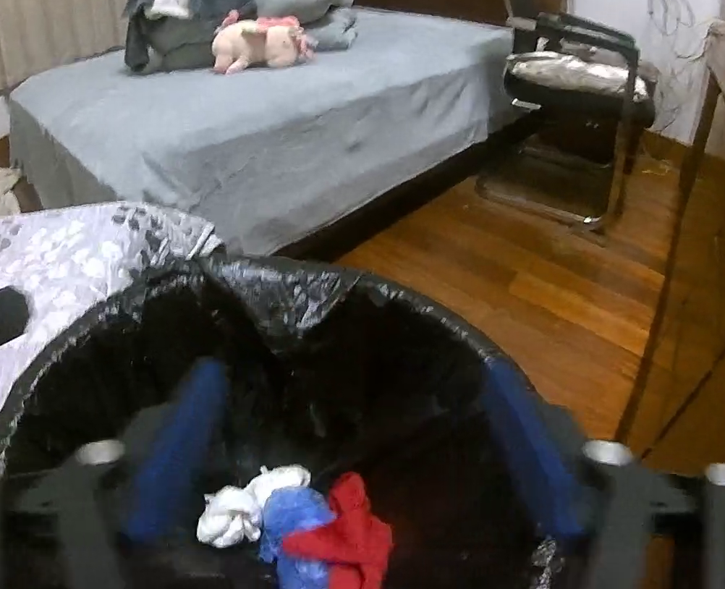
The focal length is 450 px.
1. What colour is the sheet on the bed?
Grey-blue
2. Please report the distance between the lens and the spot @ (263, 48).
110.3 centimeters
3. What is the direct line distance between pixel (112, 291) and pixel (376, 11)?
240.0 centimeters
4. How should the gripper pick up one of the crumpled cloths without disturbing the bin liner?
Pinch it gently from above and lift straight up
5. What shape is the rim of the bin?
Round
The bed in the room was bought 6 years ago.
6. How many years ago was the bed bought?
6 years
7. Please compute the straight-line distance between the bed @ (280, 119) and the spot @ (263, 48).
43.0 centimeters
